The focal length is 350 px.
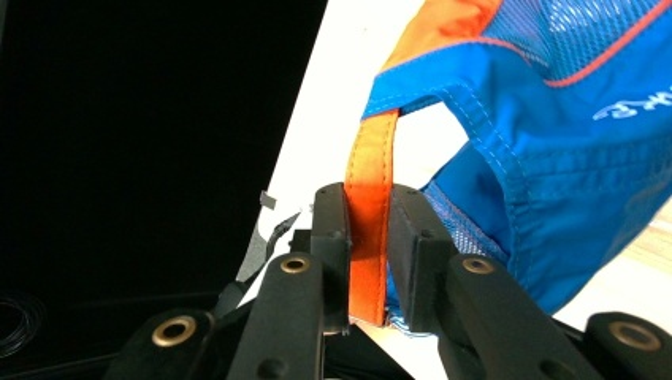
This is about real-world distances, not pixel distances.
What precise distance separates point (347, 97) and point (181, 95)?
718 millimetres

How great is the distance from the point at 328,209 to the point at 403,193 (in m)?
0.03

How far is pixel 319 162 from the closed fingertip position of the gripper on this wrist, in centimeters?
43.7

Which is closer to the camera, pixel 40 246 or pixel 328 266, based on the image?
pixel 328 266

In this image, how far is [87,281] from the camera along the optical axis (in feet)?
3.88

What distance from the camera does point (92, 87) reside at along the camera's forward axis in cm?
89.9

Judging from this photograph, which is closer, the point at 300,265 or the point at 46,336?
the point at 300,265

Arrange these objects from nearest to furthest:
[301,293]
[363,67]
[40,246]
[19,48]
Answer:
[301,293], [363,67], [19,48], [40,246]

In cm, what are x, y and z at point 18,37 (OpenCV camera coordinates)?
(-72.0, -34.7, 77.9)

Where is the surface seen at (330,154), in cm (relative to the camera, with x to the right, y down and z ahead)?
(-0.8, -5.4, 53.0)

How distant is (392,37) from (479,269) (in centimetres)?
45.7

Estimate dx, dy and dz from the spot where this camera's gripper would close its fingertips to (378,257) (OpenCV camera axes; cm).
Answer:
(0.5, 1.6, 0.3)

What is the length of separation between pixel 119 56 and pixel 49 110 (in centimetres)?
22.2

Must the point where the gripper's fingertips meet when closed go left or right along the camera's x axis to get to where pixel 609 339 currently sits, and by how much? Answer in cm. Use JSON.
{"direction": "right", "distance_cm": 3.5}

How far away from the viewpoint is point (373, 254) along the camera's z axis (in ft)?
0.38

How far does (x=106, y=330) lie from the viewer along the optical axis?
131.6 cm

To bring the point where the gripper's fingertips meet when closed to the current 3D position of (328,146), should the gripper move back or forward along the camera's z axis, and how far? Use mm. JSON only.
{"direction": "forward", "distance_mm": 421}

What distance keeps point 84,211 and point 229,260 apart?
0.59 metres

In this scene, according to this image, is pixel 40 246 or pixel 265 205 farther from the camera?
pixel 40 246

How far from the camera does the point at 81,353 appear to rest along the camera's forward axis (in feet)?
4.13

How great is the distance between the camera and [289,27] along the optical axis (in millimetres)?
1108

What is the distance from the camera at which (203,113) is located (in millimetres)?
1095

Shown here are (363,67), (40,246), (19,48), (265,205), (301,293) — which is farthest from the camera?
(40,246)

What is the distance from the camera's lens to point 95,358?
1265 millimetres

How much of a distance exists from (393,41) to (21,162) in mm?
1013

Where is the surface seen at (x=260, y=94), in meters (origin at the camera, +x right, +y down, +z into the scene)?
(-0.254, -0.325, 1.170)

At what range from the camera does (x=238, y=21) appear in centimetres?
101.2
